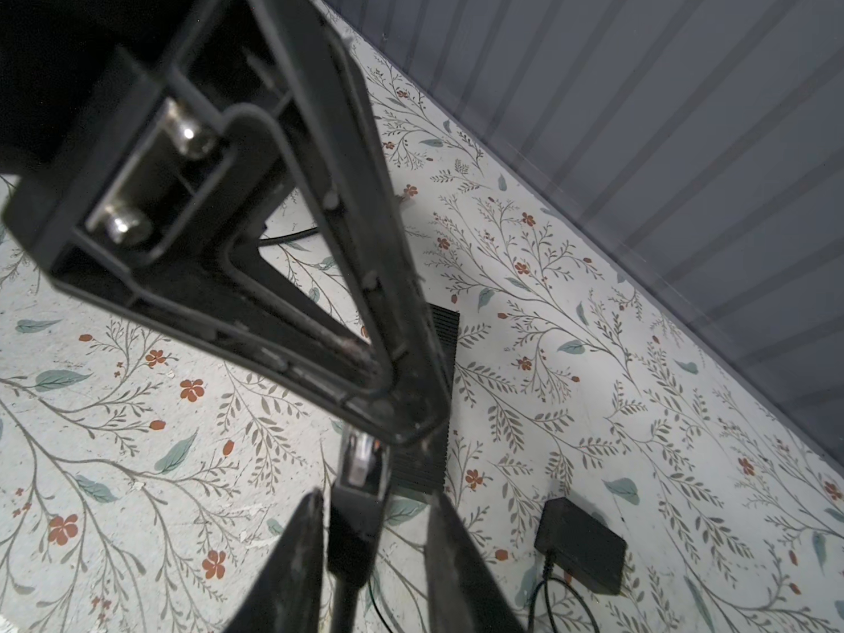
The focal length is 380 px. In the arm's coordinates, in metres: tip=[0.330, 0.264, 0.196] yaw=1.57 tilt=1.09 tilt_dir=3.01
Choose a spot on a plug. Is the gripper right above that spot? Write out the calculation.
Plug: pixel (360, 463)
Spot straight below the gripper: (372, 512)
Gap right in the image ≈ -0.006 m
Gap up in the image ≈ 0.008 m
Image right, in the arm's axes = (cos(yaw), sin(yaw)) = (cos(1.57), sin(1.57)) = (0.001, 1.000)
Image up, in the arm's axes = (-sin(yaw), cos(yaw)) = (-1.000, 0.001)
Move = gap right · image right + gap up · image up = -0.006 · (0.001, 1.000) + 0.008 · (-1.000, 0.001) = (-0.008, -0.006) m
New position = tip + move = (0.330, 0.264) + (-0.008, -0.006) = (0.322, 0.258) m
Length of the move = √((-0.008)² + (-0.006)²) = 0.010 m
Lined up (within 0.02 m)? 0.010 < 0.02, so yes
